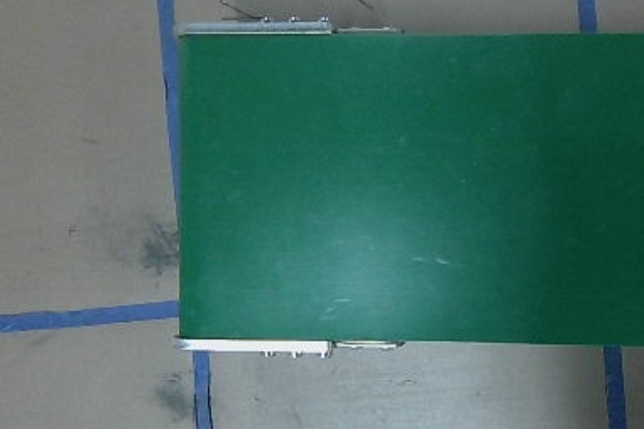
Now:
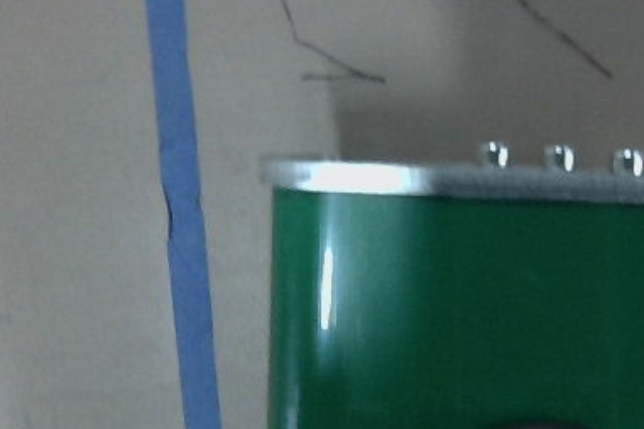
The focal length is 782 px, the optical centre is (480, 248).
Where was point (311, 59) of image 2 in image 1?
[228, 10]
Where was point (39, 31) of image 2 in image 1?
[111, 8]
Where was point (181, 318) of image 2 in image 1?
[172, 139]
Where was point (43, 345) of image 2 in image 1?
[111, 155]
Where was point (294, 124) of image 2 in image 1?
hidden
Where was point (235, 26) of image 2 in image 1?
out of view
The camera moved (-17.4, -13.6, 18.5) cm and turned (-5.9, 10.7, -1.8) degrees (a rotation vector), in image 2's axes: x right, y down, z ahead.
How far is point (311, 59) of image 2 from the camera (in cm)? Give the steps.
In image 1: (228, 10)
Lens distortion: small
Corrected for the turn = (228, 10) rotated by (5.9, -10.7, 1.8) degrees = (50, -118)
Disparity in x = 50 − 311 = -261 px
Pixels from centre = 50 − 480 = -430 px
Depth = (focal length × move right − pixels from centre × move ahead) ÷ disparity = (782 × (-17.4) − (-430) × 18.5) ÷ (-261) = (-13606.8 − (-7955)) ÷ (-261) = -5651.8 ÷ (-261) = 21.7 cm
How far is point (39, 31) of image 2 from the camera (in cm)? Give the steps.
In image 1: (111, 8)
Lens distortion: small
Corrected for the turn = (111, 8) rotated by (5.9, -10.7, 1.8) degrees = (-98, -135)
Disparity in y = -135 − 31 = -166 px
Pixels from centre = -135 − 248 = -383 px
Depth = (focal length × move down − pixels from centre × move ahead) ÷ disparity = (782 × (-13.6) − (-383) × 18.5) ÷ (-166) = (-10635.2 − (-7085.5)) ÷ (-166) = -3549.7 ÷ (-166) = 21.4 cm
